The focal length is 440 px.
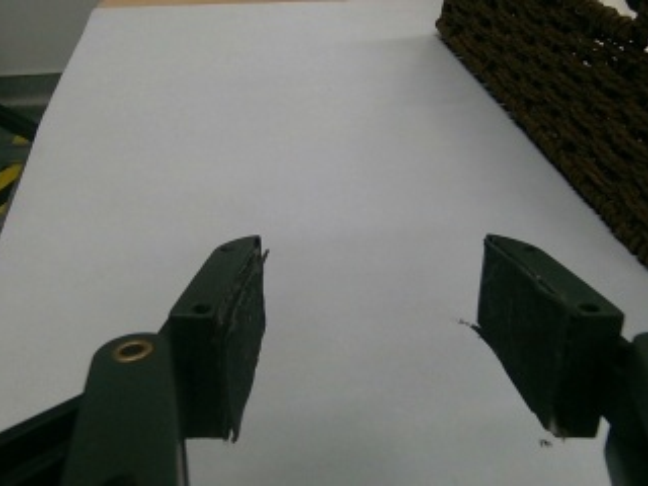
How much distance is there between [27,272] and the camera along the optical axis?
0.183 meters

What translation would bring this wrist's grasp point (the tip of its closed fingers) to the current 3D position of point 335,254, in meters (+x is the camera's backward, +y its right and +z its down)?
(-0.081, -0.005, -0.003)

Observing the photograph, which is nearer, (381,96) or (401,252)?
(401,252)

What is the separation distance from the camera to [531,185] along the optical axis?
229 mm

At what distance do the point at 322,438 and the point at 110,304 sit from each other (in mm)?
98

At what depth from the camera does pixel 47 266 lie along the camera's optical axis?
186mm

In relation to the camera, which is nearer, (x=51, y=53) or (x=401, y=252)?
(x=401, y=252)

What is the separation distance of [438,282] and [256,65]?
20.8 cm

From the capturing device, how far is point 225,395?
0.073 metres

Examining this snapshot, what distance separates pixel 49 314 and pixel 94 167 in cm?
9.1

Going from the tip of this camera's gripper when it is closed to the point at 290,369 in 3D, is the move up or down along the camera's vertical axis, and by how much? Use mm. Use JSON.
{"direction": "down", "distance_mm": 38}

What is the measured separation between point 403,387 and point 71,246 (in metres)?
0.153

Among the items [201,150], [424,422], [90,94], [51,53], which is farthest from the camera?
[51,53]

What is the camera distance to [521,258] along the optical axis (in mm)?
88

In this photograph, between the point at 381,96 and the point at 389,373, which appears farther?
the point at 381,96

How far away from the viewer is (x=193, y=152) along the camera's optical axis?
0.239 metres

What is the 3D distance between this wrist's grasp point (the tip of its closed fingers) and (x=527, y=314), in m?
0.042

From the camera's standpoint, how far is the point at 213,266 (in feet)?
0.284

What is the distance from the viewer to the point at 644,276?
19.0 centimetres

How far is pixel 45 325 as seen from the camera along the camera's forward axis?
167mm

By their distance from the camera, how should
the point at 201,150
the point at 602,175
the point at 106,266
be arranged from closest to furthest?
the point at 106,266 → the point at 602,175 → the point at 201,150

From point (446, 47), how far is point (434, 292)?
0.233m

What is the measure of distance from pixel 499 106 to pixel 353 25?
14.8cm

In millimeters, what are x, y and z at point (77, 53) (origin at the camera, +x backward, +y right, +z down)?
(-311, -175, -135)

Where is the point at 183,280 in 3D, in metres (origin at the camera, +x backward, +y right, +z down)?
(-0.182, -0.058, 0.016)

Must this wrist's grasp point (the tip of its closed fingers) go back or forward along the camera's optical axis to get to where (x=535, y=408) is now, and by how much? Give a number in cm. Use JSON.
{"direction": "back", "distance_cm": 3.4}

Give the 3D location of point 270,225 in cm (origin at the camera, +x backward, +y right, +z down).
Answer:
(-20.5, -2.5, -0.8)
